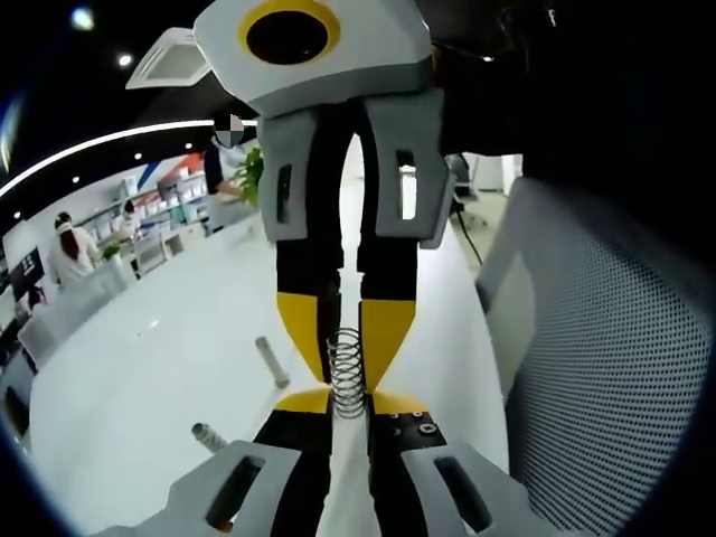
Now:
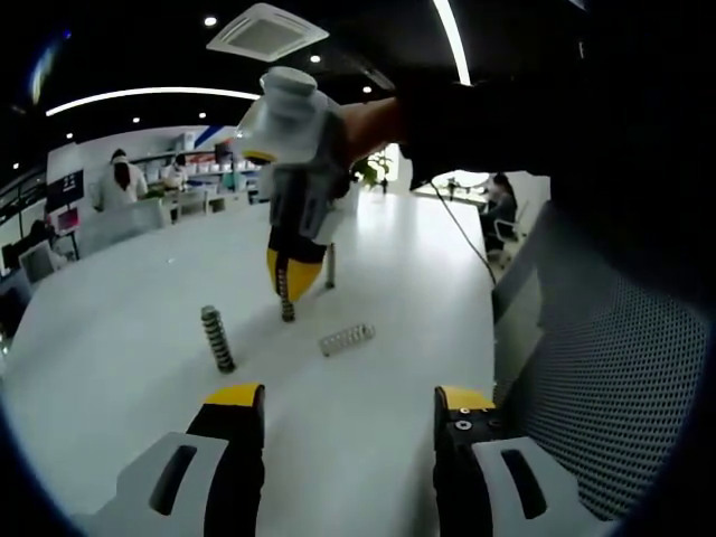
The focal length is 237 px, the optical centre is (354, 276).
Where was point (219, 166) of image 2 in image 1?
[166, 202]
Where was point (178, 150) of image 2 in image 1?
[123, 198]
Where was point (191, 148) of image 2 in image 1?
[135, 192]
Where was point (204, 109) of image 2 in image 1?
[138, 149]
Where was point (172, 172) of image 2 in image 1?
[123, 222]
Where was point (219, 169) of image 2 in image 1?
[167, 205]
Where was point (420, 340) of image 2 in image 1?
[415, 371]
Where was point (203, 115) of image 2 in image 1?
[138, 156]
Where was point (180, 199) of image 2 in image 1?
[137, 248]
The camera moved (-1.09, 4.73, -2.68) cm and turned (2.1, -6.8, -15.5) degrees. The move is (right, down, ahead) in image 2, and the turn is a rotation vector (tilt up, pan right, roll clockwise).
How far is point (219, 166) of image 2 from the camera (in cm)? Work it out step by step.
In image 1: (166, 202)
Lens distortion: too large to triangulate
Depth by eye ≈ 342.4 cm
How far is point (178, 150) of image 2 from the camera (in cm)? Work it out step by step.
In image 1: (123, 198)
Lens distortion: too large to triangulate
Depth by eye ≈ 327.6 cm
